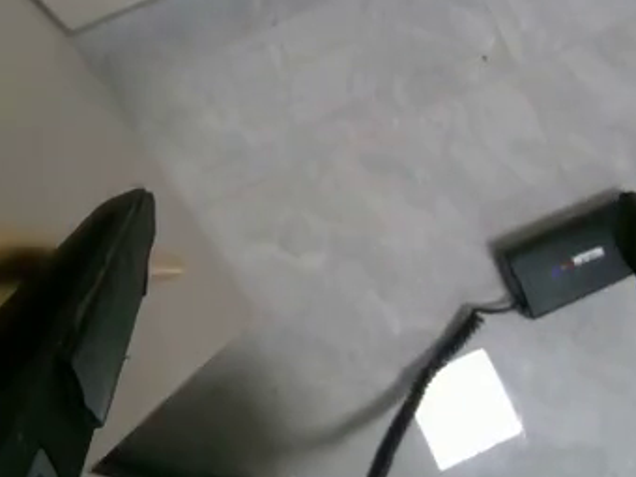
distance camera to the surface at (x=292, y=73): 0.806 meters.
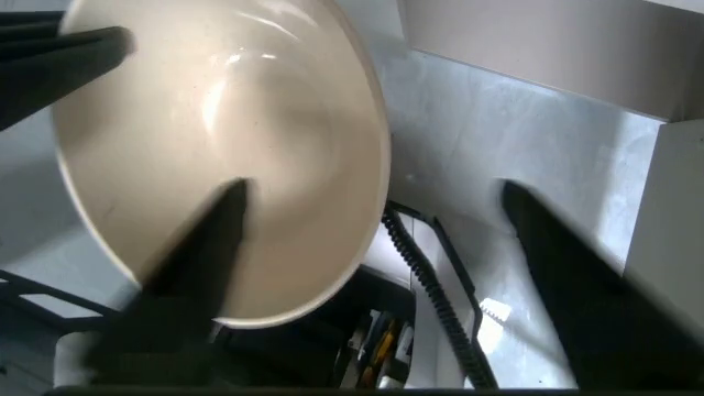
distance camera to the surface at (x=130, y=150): 0.166 meters.
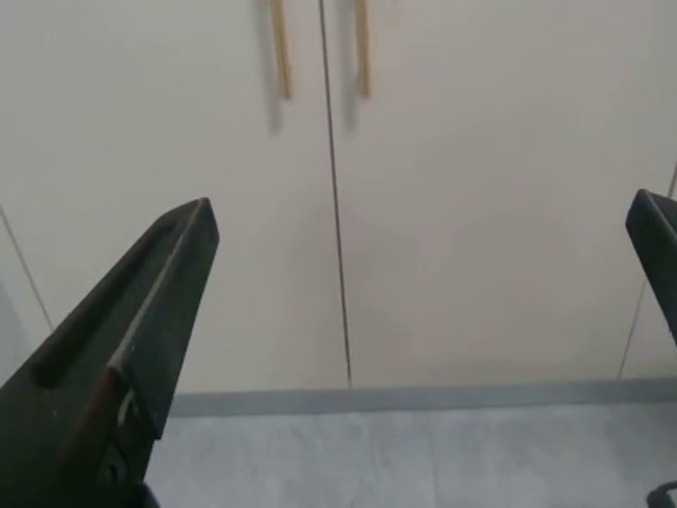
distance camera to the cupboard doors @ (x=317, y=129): 0.604 meters.
